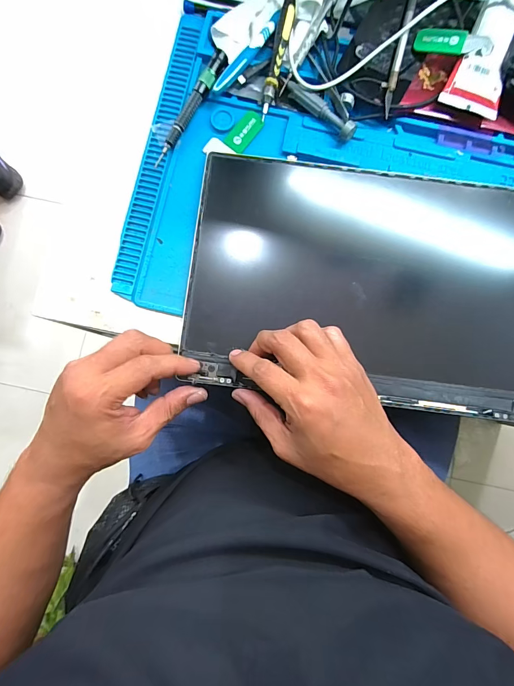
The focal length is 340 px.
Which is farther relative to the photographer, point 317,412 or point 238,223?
point 238,223

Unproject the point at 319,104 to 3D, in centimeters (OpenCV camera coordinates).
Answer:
(6.2, -23.6, 33.2)

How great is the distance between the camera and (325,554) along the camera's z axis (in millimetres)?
255

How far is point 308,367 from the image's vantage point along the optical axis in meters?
0.25

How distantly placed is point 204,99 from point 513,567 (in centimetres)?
50.3

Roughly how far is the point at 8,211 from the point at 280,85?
44.98 inches

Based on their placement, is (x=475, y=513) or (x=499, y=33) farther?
(x=499, y=33)

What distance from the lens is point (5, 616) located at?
27.5cm

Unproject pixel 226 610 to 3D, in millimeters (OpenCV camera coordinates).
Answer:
(-18, 163, 204)

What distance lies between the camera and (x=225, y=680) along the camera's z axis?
17.2 centimetres

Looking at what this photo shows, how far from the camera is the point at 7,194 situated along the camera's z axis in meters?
1.08

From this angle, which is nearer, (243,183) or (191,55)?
(191,55)

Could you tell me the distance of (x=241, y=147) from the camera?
0.34 meters

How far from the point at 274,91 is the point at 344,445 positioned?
13.62 inches

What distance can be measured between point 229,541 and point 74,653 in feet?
0.36

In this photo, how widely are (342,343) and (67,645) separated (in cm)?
26.5

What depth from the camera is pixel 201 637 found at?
18.9cm

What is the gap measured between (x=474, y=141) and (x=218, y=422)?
463mm

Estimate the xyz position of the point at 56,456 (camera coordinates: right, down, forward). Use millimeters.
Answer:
(-157, 89, 262)

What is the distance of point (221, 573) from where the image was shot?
9.08 inches

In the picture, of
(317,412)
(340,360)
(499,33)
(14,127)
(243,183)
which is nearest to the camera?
(317,412)

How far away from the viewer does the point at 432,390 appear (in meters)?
0.32

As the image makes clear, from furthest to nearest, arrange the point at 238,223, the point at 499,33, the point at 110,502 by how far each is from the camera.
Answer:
the point at 238,223
the point at 110,502
the point at 499,33
